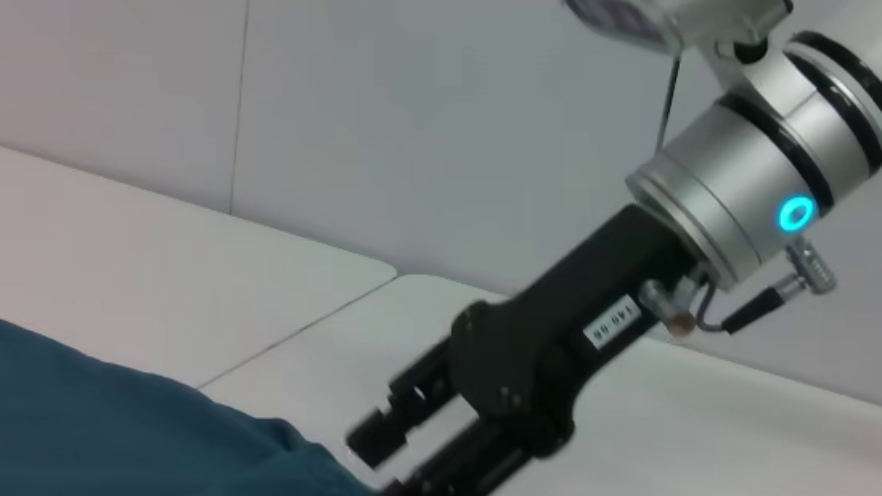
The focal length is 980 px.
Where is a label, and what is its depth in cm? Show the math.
Position in the image: (624, 312)
Opposite edges: (590, 341), (634, 304)
Size in the image = √((634 - 590)² + (341 - 304)²) = 57 px
True size ≈ 2.3 cm
Distance = focal length × true size / size in the image = 980 × 2.3 / 57 = 39.5 cm
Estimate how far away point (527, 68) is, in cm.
80.6
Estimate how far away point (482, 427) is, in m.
0.388
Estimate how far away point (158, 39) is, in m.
0.943
